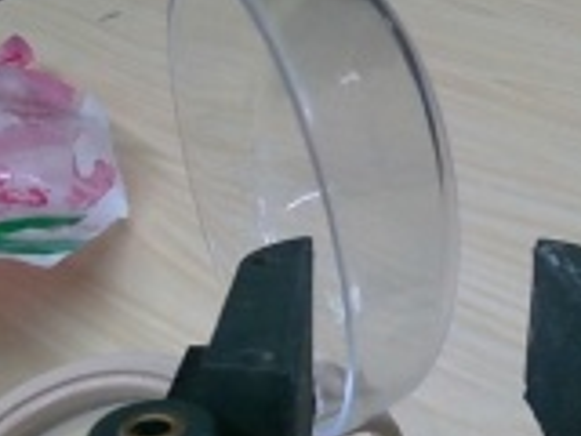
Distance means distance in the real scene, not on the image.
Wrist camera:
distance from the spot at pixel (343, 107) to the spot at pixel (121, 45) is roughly 43.1 cm
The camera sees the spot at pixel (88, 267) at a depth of 35.6 cm.
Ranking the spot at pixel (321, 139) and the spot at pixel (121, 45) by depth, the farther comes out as the spot at pixel (121, 45).
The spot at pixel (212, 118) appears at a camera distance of 15.9 cm.
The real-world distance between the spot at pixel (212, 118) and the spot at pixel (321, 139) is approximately 6.7 cm.
